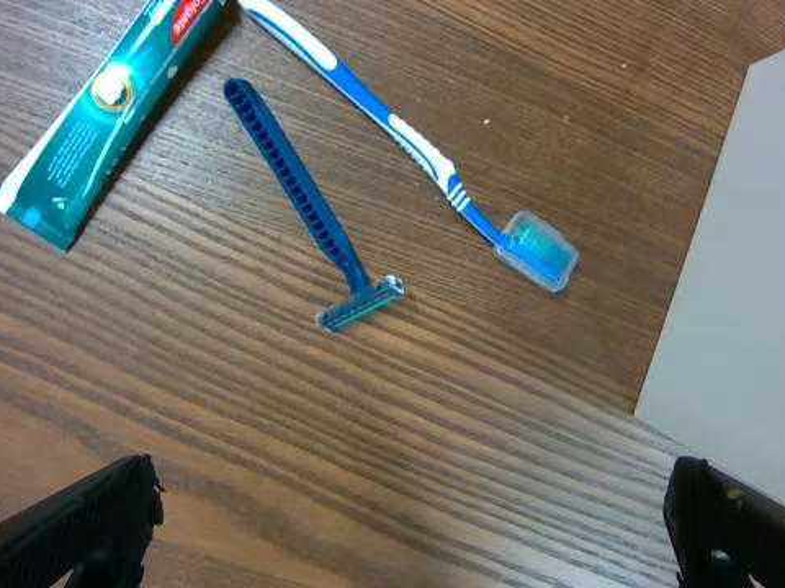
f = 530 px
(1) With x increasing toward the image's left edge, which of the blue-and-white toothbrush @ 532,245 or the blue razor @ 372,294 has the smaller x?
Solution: the blue-and-white toothbrush
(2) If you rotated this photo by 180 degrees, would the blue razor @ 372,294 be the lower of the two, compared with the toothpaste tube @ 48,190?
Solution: no
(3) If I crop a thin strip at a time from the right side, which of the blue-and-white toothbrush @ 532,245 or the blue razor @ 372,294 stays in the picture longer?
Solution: the blue razor
